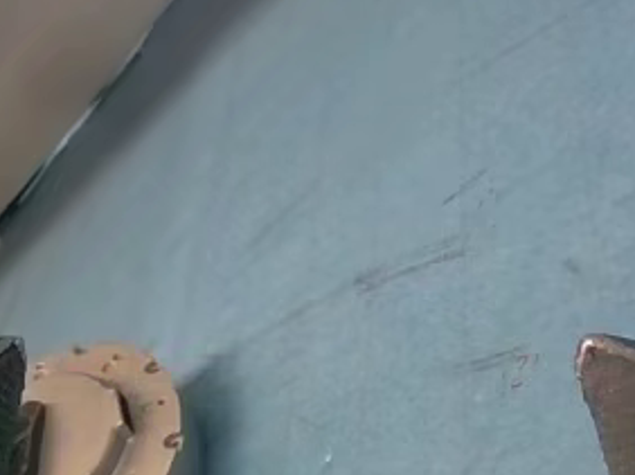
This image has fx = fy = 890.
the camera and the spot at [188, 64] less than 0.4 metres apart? no
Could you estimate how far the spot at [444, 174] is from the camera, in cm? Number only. 27.0
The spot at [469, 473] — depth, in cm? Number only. 20.5
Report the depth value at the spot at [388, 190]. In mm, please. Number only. 290
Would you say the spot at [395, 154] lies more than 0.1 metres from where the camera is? yes
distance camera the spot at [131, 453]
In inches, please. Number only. 10.8
